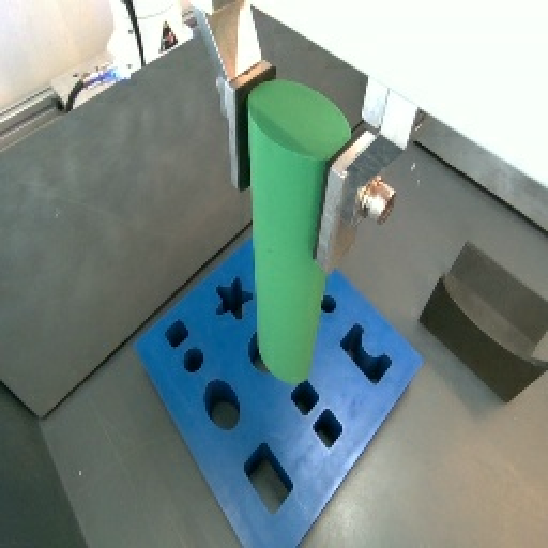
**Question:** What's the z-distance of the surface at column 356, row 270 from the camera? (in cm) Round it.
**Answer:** about 48 cm

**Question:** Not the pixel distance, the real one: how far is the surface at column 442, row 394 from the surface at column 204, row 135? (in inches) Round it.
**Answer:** about 16 in

